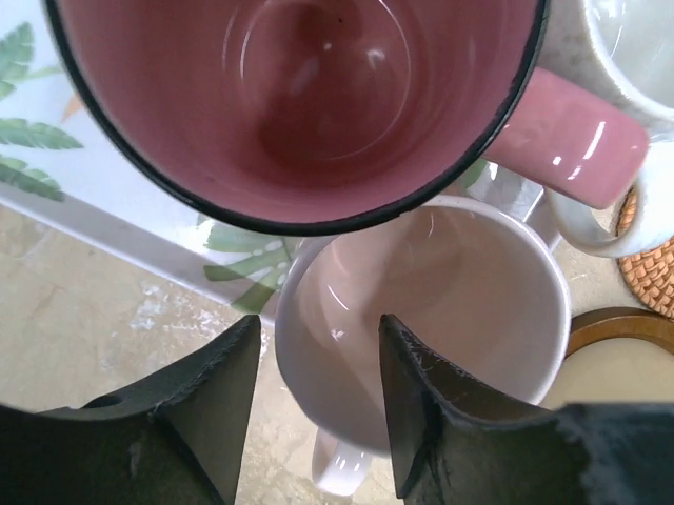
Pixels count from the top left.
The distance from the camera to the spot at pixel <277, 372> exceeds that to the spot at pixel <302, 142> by 4.7 centimetres.
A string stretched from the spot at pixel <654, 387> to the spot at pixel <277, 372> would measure 20.7 centimetres.
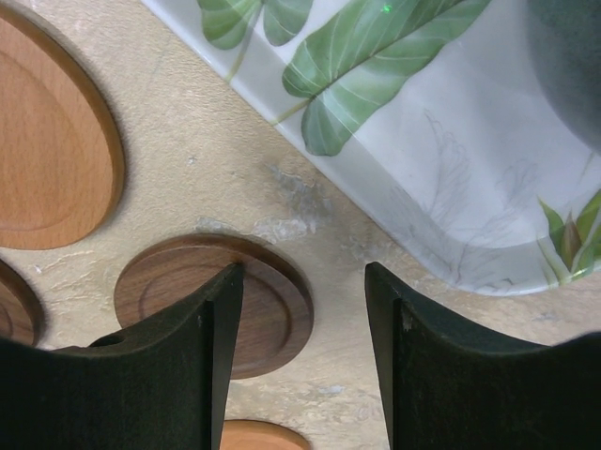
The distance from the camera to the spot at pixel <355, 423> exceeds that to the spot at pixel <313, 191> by 9.4 centimetres.
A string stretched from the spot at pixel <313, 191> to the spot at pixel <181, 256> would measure 5.8 centimetres.
